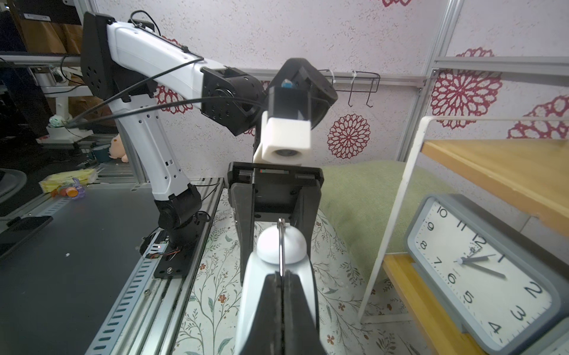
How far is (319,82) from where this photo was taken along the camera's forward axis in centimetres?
20.4

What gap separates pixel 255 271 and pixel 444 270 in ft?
0.91

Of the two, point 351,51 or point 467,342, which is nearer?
point 467,342

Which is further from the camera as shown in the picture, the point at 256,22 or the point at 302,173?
the point at 256,22

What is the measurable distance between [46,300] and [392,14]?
1077mm

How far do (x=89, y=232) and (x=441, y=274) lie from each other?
2.581 ft

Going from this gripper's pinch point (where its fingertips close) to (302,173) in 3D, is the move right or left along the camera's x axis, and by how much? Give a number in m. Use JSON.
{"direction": "right", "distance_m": 0.020}

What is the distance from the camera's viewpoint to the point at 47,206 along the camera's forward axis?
62.2 centimetres

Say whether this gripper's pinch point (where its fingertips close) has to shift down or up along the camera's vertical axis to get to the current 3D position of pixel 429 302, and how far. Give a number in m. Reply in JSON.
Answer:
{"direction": "down", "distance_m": 0.099}

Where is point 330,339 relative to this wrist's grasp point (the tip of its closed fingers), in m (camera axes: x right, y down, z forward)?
(0.085, 0.223, 0.256)

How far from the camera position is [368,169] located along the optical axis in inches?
23.84

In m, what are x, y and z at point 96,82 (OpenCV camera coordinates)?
(-0.296, -0.135, 0.316)

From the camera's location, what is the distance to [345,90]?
0.68 meters

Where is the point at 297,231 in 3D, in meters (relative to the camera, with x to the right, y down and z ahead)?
(0.009, 0.031, 0.115)

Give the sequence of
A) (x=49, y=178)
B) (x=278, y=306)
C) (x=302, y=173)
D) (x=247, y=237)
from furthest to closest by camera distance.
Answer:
(x=49, y=178) → (x=302, y=173) → (x=247, y=237) → (x=278, y=306)

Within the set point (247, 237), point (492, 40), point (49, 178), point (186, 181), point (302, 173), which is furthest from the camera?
point (49, 178)

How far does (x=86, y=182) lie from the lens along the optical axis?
0.73m

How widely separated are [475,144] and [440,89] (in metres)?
0.60

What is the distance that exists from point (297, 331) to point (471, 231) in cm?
26.8

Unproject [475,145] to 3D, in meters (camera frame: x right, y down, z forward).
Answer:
(0.210, -0.029, 0.216)

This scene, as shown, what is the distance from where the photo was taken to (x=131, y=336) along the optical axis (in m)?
0.34

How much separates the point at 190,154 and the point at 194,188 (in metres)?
0.33

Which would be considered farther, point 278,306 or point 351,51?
point 351,51

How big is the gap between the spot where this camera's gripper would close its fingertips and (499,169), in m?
0.20

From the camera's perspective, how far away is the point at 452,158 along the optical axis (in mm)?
189

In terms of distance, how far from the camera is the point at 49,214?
0.59m

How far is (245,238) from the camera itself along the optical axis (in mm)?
177
